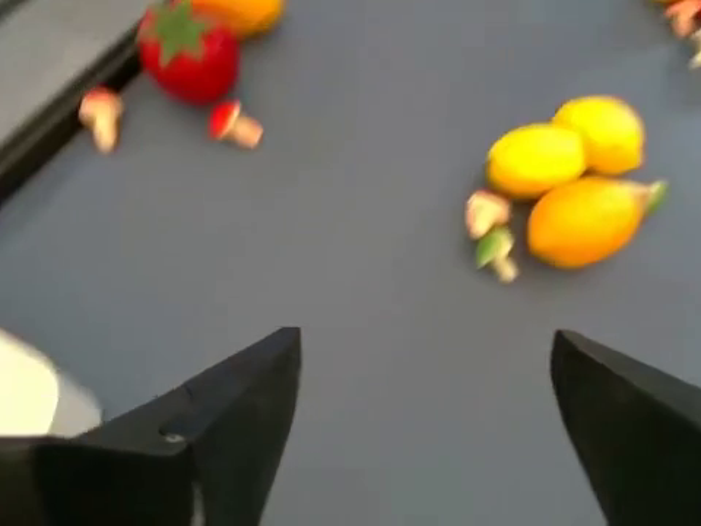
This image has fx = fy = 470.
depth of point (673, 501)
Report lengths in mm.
approximately 61 mm
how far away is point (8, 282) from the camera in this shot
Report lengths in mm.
approximately 307 mm
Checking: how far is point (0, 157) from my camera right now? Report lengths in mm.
approximately 324 mm
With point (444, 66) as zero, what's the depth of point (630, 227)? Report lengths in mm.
approximately -96 mm
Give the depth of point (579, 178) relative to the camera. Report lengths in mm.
approximately 325 mm
